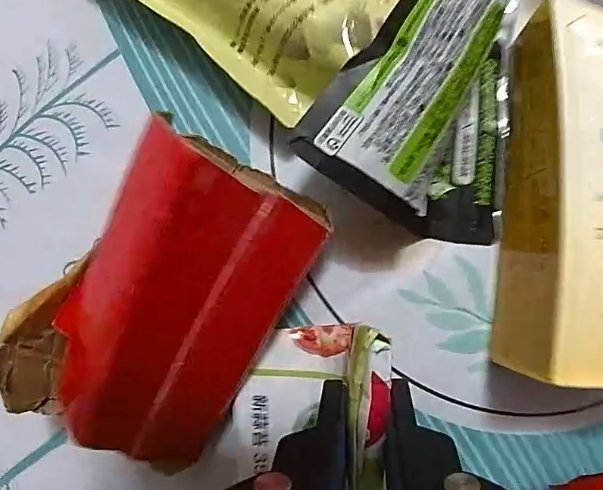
At what distance from the camera does the spot at pixel x=592, y=112 appear in millimetres? -> About 100 mm.
Give me the range from the camera to the spot at pixel x=548, y=319. Answer in millimetres. -> About 103 mm.
What distance is the spot at pixel x=206, y=195 from the camera at in millimetres? -> About 92 mm.
Work out how far the spot at pixel x=157, y=250 is from the spot at pixel x=592, y=112. Answer in millimetres. -> About 110 mm.
